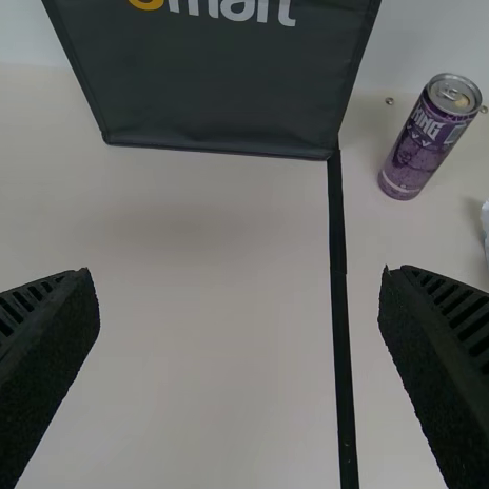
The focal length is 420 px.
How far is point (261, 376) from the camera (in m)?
0.422
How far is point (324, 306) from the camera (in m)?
0.459
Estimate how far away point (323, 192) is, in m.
0.521
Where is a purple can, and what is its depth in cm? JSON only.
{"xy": [449, 102], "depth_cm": 39.8}
